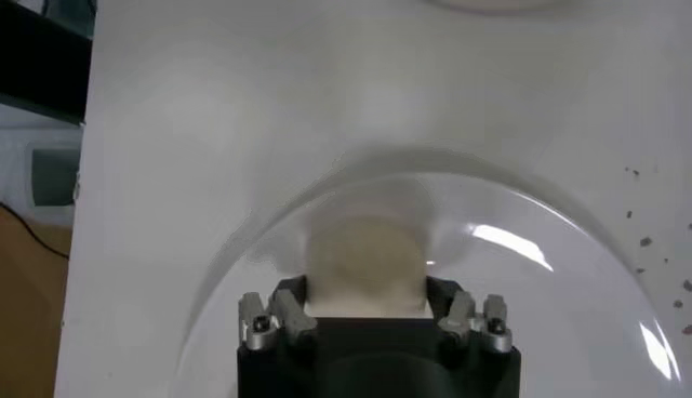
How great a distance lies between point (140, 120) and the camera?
0.836 ft

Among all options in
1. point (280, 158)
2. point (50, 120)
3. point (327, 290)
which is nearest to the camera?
point (327, 290)

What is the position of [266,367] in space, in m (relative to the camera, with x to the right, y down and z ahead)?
(-0.032, 0.063, 0.134)

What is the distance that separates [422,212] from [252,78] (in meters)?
0.156

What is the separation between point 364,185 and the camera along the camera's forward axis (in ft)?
0.771

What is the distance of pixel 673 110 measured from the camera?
0.255 meters

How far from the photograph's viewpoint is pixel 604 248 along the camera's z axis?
0.225 meters

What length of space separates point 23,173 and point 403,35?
0.871 m

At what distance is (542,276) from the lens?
0.236 m

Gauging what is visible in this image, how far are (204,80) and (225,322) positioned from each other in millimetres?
171

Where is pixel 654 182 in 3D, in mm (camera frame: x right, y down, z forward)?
(216, -13, 249)

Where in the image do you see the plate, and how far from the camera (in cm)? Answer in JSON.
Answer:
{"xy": [563, 234], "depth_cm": 23.3}

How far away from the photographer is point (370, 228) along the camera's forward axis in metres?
0.232

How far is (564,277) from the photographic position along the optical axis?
235mm

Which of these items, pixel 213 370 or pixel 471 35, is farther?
pixel 471 35

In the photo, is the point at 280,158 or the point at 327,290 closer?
the point at 327,290

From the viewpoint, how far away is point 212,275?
0.793ft

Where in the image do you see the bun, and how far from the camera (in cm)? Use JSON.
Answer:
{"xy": [366, 259], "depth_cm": 22.7}

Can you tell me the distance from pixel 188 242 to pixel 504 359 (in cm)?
20.5
